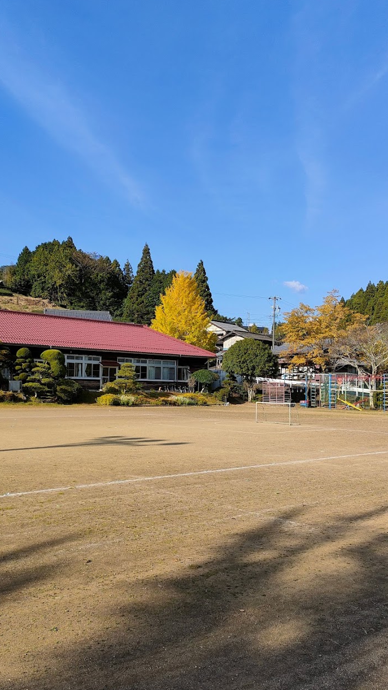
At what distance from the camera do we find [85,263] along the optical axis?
7896 cm

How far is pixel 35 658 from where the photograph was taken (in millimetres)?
2546

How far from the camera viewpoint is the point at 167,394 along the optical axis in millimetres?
33093

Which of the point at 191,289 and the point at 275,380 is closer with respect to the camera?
the point at 275,380

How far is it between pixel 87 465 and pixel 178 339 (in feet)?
102

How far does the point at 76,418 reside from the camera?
20414 millimetres

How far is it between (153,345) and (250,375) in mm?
7188

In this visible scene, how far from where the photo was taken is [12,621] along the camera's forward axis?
2.92 meters

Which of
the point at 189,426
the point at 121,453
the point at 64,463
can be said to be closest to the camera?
the point at 64,463

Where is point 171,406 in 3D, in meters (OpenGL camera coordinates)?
(-1.34, -3.64, -29.96)

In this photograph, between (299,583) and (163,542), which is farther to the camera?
(163,542)

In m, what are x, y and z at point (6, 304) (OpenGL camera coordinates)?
(-26.22, 5.62, -71.30)

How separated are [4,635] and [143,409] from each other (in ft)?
81.7

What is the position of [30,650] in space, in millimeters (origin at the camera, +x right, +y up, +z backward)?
(-857, -1599, -2618)

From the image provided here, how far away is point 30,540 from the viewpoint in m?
4.30

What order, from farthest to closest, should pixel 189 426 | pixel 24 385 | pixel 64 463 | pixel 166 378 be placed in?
pixel 166 378
pixel 24 385
pixel 189 426
pixel 64 463

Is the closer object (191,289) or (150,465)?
(150,465)

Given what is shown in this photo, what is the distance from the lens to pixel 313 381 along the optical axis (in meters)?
41.4

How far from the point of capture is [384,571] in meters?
3.82

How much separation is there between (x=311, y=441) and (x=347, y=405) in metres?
20.9

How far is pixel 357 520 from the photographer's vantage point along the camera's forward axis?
17.0 feet

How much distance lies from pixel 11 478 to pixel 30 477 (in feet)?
0.81

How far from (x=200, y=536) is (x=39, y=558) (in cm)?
143
